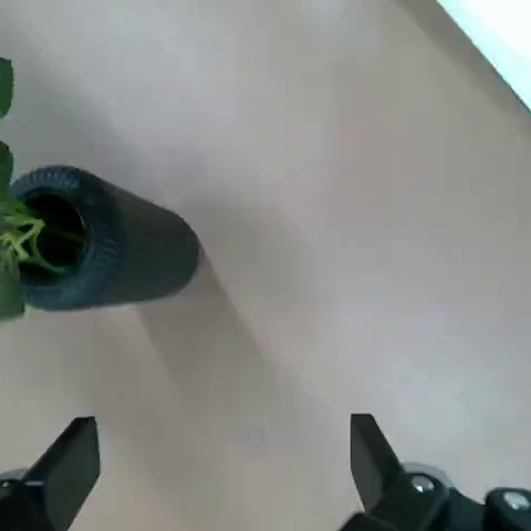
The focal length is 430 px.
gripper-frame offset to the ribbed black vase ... left: 0.079 meters, up: 0.045 meters and forward: 0.173 meters
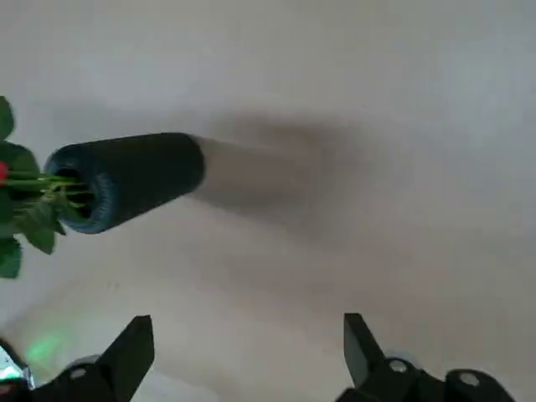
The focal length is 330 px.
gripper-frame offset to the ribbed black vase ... left: 0.141 meters, up: 0.061 meters and forward: 0.200 meters
